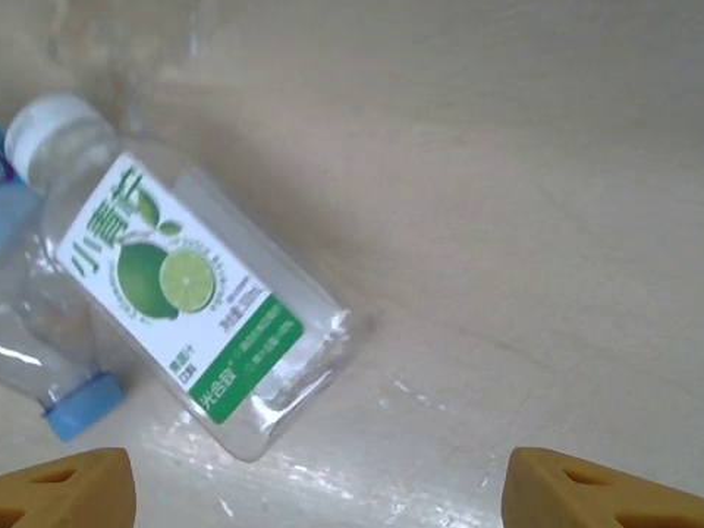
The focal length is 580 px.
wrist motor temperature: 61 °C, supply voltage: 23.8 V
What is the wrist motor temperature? The wrist motor temperature is 61 °C.
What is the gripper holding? Nothing
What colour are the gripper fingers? Orange-yellow
At what distance from the camera does the lime label at (179, 292) appear, in centimetres? 20.4 cm
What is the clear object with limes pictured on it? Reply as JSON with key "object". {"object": "plastic bottle"}
Next, the distance between the blue cap at (85, 407) and the lime label at (179, 292). (Unit: centimetres) 7.7 cm
